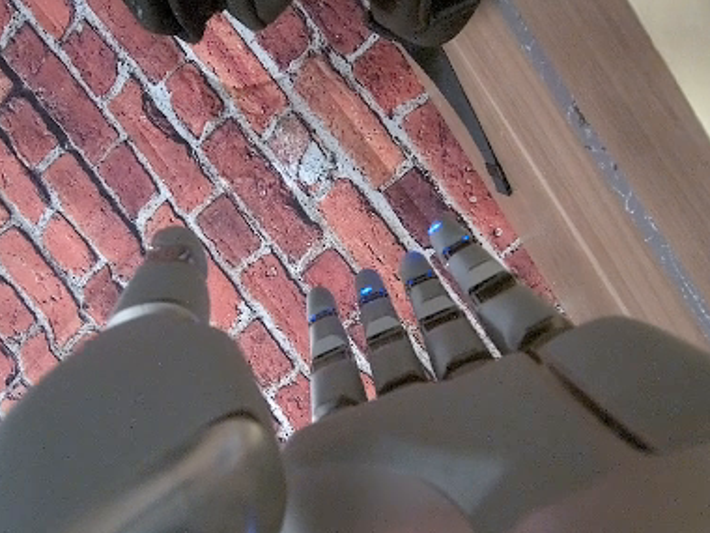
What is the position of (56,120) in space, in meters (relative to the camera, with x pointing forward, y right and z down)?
(0.578, -0.418, -0.187)

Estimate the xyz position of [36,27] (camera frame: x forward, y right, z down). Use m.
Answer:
(0.563, -0.433, -0.297)

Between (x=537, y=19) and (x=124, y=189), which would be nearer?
(x=537, y=19)

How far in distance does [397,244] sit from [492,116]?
0.20 metres

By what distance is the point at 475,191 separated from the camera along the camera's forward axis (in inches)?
20.23

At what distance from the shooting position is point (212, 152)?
552 millimetres

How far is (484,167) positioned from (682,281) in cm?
25.6

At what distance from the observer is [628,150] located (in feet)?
0.69

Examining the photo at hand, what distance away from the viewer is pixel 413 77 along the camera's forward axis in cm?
51.9

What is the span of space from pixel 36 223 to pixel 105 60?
23.7 cm

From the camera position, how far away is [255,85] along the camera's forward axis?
0.54m

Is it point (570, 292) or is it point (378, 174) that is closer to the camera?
point (570, 292)

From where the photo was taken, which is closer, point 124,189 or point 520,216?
point 520,216

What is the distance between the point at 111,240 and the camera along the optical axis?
58.2cm

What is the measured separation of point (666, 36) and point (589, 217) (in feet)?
0.52

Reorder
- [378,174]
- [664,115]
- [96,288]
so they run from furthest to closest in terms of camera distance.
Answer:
[96,288] > [378,174] > [664,115]

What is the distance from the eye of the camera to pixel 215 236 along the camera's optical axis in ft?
1.84

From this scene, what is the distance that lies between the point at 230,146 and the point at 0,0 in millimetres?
362

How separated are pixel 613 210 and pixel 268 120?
1.361 ft

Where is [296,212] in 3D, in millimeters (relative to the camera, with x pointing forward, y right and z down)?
(546, -78, -64)

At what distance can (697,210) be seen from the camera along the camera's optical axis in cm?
19.1

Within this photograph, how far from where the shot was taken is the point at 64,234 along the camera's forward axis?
0.59 metres

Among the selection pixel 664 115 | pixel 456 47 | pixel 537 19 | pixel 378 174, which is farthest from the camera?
pixel 378 174
